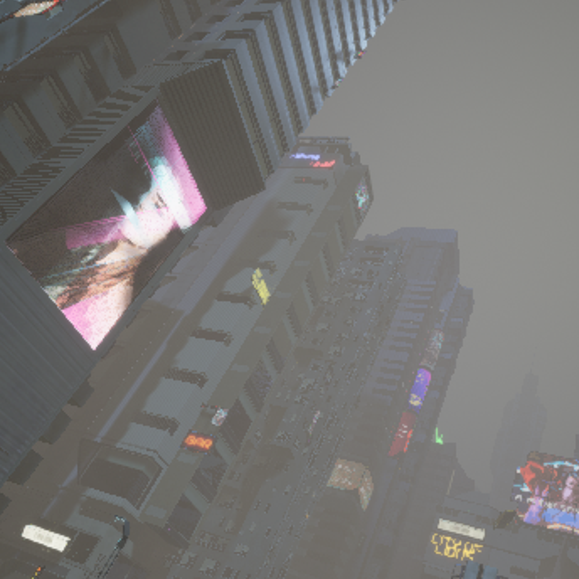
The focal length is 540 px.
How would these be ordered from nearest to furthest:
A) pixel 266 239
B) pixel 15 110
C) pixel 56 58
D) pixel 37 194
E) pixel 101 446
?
pixel 37 194
pixel 15 110
pixel 56 58
pixel 101 446
pixel 266 239

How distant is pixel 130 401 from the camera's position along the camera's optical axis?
57.6 m

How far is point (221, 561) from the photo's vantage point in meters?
62.0

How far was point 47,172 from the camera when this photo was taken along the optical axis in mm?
32235

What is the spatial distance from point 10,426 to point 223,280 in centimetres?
4111

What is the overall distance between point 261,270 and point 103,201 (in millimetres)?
20131

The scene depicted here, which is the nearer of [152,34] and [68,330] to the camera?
[68,330]

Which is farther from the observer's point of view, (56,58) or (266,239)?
(266,239)

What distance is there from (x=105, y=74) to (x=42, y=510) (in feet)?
124

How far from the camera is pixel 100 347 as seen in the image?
112ft

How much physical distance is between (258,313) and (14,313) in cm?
3879

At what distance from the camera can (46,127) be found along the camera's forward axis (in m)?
34.4

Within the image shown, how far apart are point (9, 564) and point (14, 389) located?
27.8 metres

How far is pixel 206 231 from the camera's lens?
78.1m

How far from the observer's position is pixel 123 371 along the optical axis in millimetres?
61407

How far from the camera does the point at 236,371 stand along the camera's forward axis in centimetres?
6097

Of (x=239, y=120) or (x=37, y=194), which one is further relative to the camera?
(x=239, y=120)

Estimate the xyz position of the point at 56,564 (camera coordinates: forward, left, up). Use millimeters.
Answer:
(45532, 20184, -24060)

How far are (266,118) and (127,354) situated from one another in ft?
108

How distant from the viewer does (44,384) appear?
30914 mm

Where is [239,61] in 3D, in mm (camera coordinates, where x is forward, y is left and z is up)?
(40012, 3025, 14729)

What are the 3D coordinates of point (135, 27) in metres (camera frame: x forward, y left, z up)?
(40.02, 9.69, 16.41)

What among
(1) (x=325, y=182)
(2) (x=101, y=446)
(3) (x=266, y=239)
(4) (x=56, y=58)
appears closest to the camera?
(4) (x=56, y=58)
